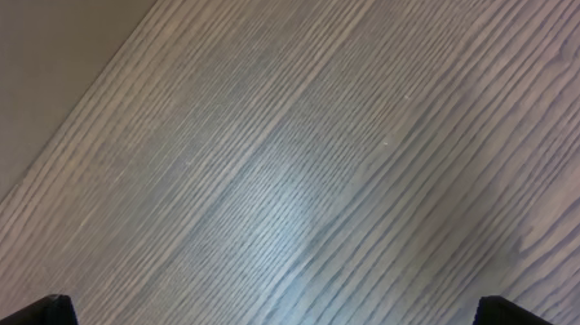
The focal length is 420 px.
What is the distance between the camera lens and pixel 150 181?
369 millimetres

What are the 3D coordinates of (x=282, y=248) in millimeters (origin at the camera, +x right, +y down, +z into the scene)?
(-7, 71, 344)

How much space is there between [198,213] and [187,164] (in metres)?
0.044

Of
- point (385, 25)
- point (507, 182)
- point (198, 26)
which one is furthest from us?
point (198, 26)

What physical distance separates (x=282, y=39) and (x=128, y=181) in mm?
187

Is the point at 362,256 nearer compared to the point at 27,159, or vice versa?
the point at 362,256

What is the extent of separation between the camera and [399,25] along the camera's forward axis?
0.354 m

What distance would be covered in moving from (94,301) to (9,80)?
200 mm

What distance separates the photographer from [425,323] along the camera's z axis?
322 mm

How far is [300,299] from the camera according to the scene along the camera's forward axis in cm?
33.7

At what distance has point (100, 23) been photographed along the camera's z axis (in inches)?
13.99

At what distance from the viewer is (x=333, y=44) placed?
1.181ft

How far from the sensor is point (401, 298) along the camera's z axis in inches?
12.86

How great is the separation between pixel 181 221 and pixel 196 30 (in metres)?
0.174

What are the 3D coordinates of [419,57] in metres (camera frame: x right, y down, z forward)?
(0.105, -0.086, 0.348)

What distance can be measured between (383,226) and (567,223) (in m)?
0.132

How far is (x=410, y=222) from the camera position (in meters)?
0.333

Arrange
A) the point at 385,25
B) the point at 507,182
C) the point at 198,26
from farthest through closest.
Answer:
1. the point at 198,26
2. the point at 385,25
3. the point at 507,182

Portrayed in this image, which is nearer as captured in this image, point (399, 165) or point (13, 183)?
point (399, 165)

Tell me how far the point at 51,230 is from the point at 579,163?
44.6 centimetres

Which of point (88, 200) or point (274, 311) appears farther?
point (88, 200)

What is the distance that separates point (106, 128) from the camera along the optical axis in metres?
0.382

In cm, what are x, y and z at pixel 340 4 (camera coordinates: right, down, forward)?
(4.3, -13.6, 36.4)
